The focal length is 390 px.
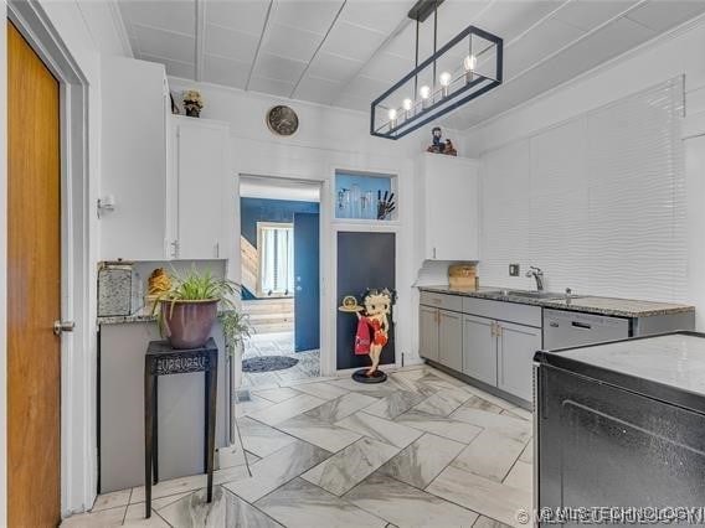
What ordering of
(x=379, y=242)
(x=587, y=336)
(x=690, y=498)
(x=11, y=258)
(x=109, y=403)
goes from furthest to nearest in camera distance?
(x=379, y=242)
(x=587, y=336)
(x=109, y=403)
(x=11, y=258)
(x=690, y=498)

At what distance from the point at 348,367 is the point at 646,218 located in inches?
120

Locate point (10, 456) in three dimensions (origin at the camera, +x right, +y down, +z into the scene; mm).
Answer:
(-1179, 668, 1410)

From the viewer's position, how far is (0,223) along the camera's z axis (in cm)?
118

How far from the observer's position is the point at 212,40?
2.93m

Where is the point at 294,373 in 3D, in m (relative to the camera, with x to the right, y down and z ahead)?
(-0.62, 1.20, 4.30)

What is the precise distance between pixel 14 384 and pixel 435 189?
12.4 ft

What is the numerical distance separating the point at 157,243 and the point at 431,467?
2174mm

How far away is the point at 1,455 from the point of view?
117 centimetres

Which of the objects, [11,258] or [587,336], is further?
[587,336]

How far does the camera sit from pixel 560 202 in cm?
360

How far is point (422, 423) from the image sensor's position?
9.72 feet

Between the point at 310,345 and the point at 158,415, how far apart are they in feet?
10.4

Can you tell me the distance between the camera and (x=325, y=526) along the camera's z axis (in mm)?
1860

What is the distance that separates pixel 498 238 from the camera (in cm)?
429

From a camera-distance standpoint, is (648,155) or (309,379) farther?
(309,379)

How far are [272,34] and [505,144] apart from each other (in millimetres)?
2650

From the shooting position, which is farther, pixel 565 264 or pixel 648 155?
pixel 565 264

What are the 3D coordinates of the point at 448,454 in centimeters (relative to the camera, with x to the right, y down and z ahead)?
(62, 123, 249)

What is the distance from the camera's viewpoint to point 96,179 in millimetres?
2237

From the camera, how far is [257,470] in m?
2.36

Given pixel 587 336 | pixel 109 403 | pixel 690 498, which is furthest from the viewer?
pixel 587 336

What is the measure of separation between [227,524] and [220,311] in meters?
1.13
